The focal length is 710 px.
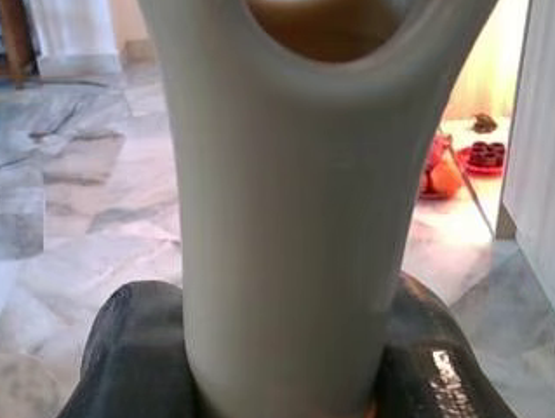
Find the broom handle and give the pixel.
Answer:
[307,166]

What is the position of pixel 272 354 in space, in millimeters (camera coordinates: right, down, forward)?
(-1, 13, 65)

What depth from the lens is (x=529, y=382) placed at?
121.6cm

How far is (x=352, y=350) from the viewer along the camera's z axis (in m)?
0.07

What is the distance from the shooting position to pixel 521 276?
1484 millimetres

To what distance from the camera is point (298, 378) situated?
0.217 feet

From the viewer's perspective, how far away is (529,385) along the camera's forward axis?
3.961 feet

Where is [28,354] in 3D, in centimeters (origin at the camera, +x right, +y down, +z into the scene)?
(-48.8, 28.4, 134.2)

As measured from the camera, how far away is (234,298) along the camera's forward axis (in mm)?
64

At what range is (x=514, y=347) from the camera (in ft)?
4.25

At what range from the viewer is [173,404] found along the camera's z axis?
6.6 centimetres
